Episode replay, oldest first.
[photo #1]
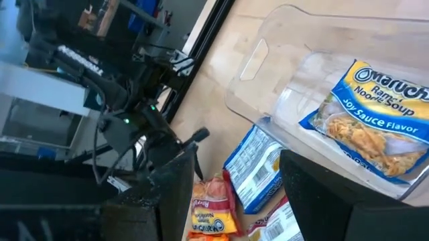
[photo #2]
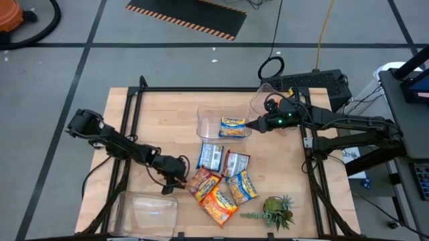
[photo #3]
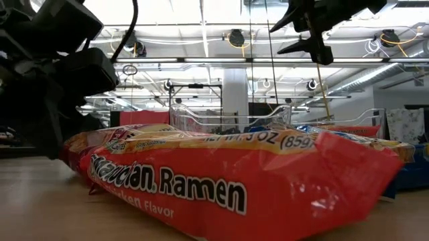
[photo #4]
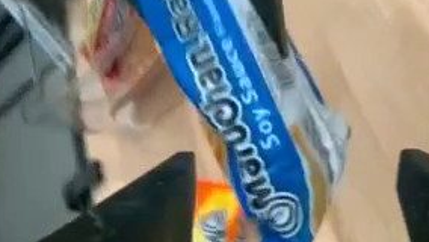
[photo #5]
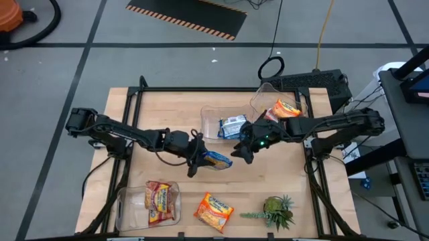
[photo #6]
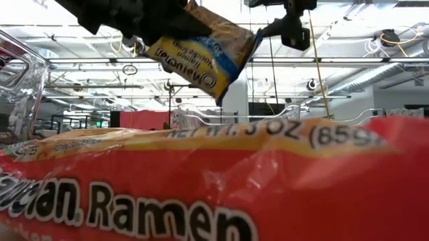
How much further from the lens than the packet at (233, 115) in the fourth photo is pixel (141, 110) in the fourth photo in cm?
Approx. 33.1 centimetres
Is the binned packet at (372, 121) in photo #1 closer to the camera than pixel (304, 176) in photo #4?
No
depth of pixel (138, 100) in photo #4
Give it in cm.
Approx. 47.9 centimetres
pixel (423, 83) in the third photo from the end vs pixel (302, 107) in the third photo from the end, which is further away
Pixel (423, 83) in the third photo from the end
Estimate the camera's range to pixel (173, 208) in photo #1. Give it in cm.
Approx. 7.2 centimetres
